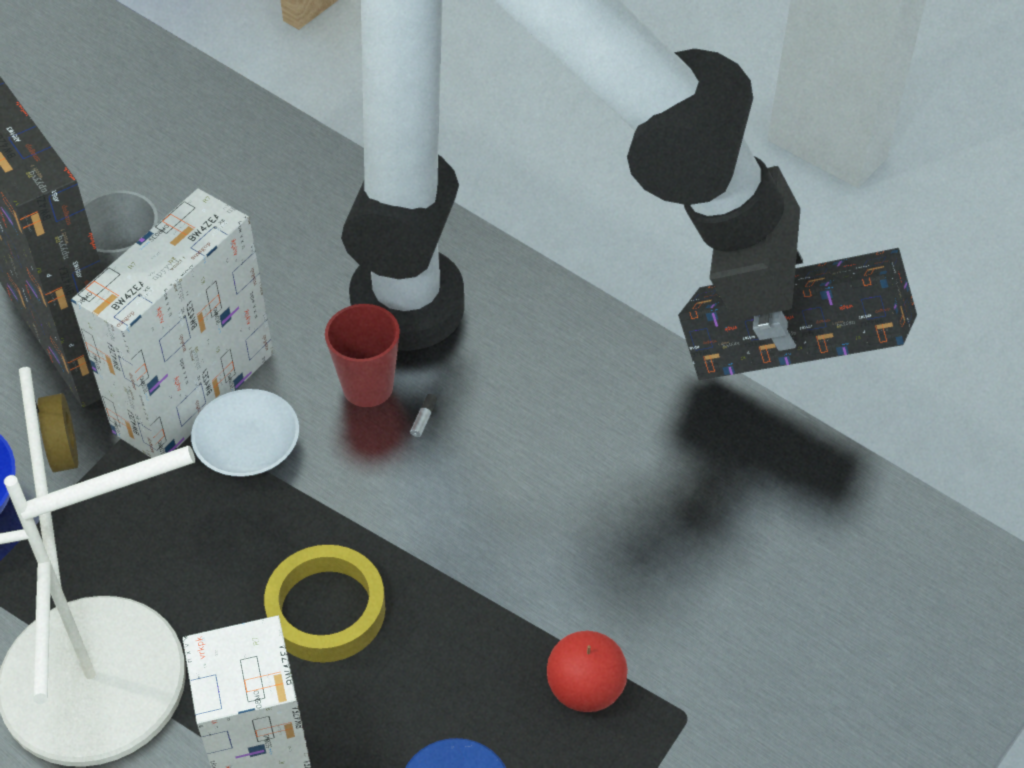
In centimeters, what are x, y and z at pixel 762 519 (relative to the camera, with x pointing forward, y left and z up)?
(149.8, -22.1, -11.9)

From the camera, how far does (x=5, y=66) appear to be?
6.089 ft

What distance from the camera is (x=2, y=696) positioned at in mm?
1376

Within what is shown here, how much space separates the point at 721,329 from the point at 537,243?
1.07 m

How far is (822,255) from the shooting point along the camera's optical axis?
8.319 ft

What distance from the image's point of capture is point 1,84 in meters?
1.45

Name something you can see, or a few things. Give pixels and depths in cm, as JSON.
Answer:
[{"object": "battery", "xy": [423, 415], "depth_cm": 155.4}, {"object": "bowl", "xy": [245, 432], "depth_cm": 155.0}]

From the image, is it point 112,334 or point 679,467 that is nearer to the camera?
point 112,334

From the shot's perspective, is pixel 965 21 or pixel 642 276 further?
pixel 965 21

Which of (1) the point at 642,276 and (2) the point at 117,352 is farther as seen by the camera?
(1) the point at 642,276

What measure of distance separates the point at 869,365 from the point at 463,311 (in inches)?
37.47

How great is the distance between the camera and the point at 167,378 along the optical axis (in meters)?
1.47

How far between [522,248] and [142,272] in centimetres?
42.2

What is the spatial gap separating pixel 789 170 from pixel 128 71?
116.2 cm

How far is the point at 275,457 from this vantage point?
1529 millimetres

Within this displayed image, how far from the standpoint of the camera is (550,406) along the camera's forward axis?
1.57 metres

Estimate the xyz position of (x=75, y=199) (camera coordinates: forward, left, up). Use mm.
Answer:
(1390, 357, 151)

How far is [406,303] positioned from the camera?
62.60 inches
